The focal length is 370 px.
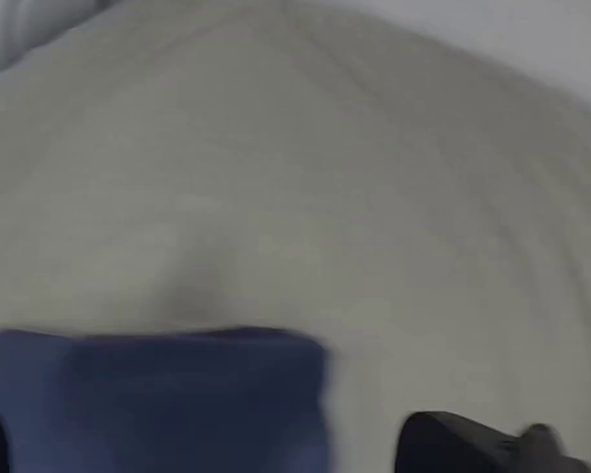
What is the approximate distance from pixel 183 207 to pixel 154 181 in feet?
0.15

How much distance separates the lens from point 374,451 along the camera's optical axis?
237mm

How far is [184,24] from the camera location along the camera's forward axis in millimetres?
626

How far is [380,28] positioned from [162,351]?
0.98 metres

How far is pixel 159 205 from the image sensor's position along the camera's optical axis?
0.32m

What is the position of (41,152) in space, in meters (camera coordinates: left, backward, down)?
(0.268, -0.326, -0.094)

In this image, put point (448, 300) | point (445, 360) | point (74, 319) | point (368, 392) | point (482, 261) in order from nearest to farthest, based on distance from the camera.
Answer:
point (74, 319) < point (368, 392) < point (445, 360) < point (448, 300) < point (482, 261)

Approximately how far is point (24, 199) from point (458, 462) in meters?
0.37

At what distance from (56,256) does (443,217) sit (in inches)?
15.66

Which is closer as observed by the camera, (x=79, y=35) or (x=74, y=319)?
(x=74, y=319)

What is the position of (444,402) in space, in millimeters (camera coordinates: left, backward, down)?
(-128, -274, 131)

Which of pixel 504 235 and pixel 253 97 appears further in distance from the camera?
pixel 253 97

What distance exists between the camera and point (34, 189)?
0.963 feet

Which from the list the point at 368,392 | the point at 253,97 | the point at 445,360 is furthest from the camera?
the point at 253,97

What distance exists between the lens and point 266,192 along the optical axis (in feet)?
1.19

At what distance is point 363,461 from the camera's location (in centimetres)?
23.1

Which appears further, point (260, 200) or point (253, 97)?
point (253, 97)

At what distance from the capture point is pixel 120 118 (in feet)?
1.27

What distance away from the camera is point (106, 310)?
24.5 cm

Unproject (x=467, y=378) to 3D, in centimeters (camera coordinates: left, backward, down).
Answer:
(-15.6, -29.4, 11.9)

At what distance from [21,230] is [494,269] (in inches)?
18.85

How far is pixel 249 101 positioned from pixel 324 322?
0.31 metres

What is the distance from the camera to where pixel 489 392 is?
0.29 m
